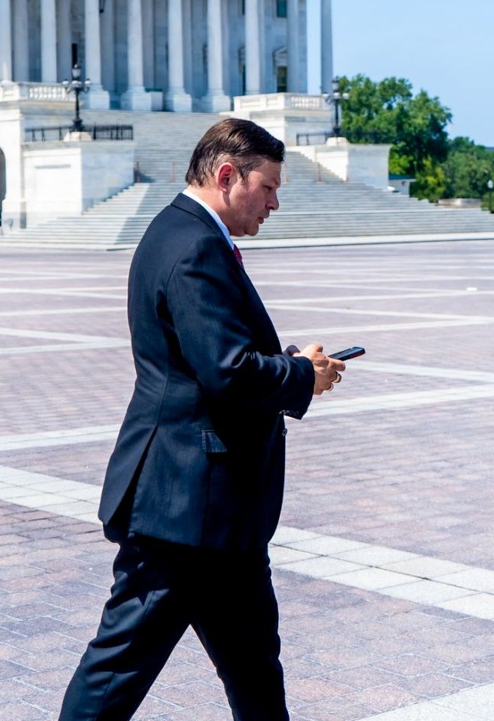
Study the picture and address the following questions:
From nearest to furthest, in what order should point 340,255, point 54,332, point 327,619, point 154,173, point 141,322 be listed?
point 141,322, point 327,619, point 54,332, point 340,255, point 154,173

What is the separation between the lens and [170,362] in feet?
13.3

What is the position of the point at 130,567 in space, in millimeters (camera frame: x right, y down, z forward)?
(-308, 549, 4089)

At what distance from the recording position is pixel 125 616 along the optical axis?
407 centimetres

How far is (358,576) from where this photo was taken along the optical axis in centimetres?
715

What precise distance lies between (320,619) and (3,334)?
1288 cm

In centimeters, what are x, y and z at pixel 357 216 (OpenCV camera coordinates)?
(410, -532, 5674)

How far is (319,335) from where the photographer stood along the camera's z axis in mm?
17468

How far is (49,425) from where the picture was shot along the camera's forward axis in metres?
11.6

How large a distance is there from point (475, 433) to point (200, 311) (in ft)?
24.0

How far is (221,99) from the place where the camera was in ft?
261

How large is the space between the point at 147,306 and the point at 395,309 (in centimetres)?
1738

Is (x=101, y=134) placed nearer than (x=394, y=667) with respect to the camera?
No

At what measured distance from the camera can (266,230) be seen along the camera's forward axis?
169ft

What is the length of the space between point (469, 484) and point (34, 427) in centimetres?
375

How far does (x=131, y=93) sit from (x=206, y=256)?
2893 inches

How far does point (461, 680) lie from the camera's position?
18.5 ft

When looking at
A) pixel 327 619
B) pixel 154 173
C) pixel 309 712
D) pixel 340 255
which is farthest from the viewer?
pixel 154 173

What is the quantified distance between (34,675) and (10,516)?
2769 mm

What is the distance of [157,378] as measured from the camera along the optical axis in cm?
409

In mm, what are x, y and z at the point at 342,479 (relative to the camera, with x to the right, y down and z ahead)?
(586, 733, 9445)

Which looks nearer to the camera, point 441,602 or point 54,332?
point 441,602

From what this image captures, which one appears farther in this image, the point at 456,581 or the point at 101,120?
the point at 101,120
